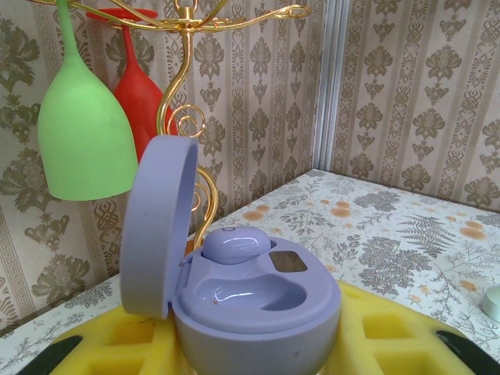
Q: How long does the purple earbud measure from end to end?
A: The object referred to as the purple earbud is roughly 2.0 centimetres long.
Q: How far would I have to move to get from the purple charging case located at column 258, row 312 to the lid located at column 155, row 232 in a straight line?
A: The Euclidean distance from the purple charging case located at column 258, row 312 to the lid located at column 155, row 232 measures 2.5 centimetres.
Q: What's the purple earbud's width?
A: The breadth of the purple earbud is about 1.1 centimetres.
Q: How far from the camera would you say the purple charging case is?
A: The z-distance from the camera to the purple charging case is 5.8 centimetres.
